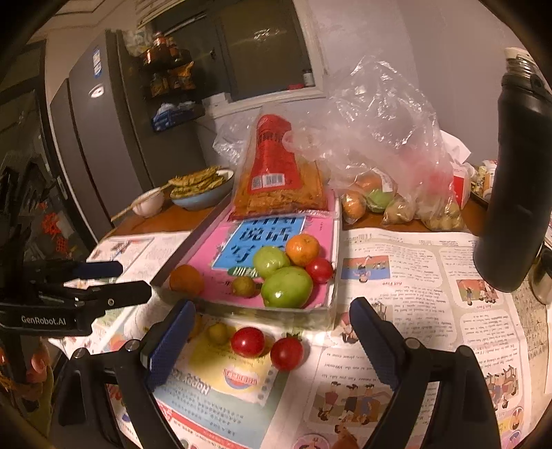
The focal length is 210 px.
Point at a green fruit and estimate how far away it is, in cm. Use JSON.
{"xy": [288, 289], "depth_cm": 19.1}
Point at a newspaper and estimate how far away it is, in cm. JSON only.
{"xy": [422, 283], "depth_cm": 20.3}
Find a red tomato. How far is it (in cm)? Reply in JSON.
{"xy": [248, 342], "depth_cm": 17.2}
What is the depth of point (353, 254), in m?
0.273
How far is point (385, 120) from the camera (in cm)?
23.6
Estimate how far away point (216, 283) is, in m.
0.265
